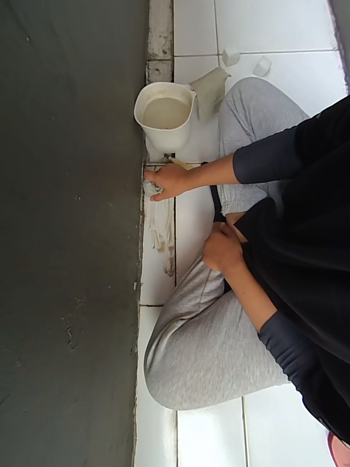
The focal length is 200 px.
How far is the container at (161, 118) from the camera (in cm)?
57.1
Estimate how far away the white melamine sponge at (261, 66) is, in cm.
64.4
